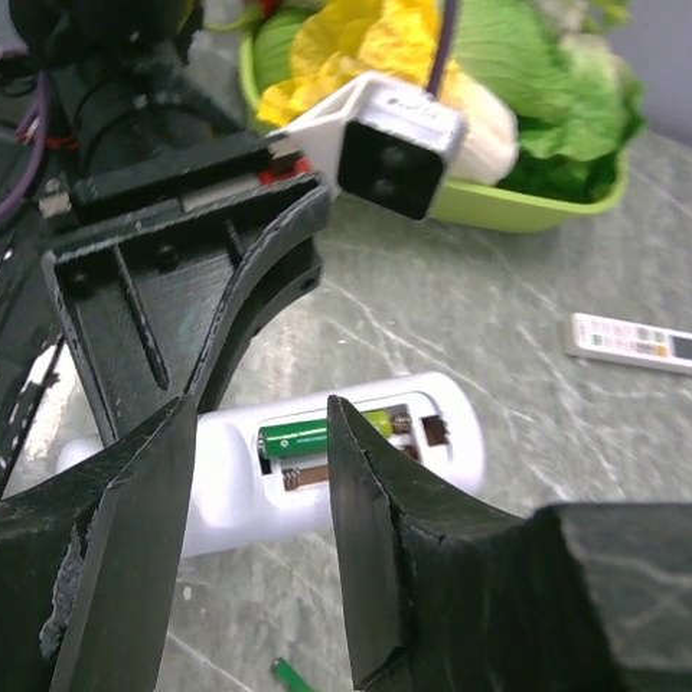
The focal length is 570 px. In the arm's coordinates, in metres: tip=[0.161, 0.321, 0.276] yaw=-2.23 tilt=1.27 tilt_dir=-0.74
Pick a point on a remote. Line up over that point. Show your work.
Remote: pixel (225, 490)
Where the gripper would land: (234, 441)
Offset right in the image ≈ -0.002 m
Offset up in the image ≈ -0.015 m
Image right, in the arm's axes = (cos(yaw), sin(yaw)) = (cos(-2.23), sin(-2.23)) = (-0.612, -0.790)
Image up, in the arm's axes = (-sin(yaw), cos(yaw)) = (0.790, -0.612)
Move = offset right × image right + offset up × image up = -0.002 × (-0.612, -0.790) + (-0.015) × (0.790, -0.612) = (-0.011, 0.011) m
Target = tip + move = (0.161, 0.321) + (-0.011, 0.011) = (0.150, 0.332) m
Distance to move = √((-0.011)² + 0.011²) = 0.016 m
Already lined up (within 0.02 m)? 0.016 < 0.02, so yes
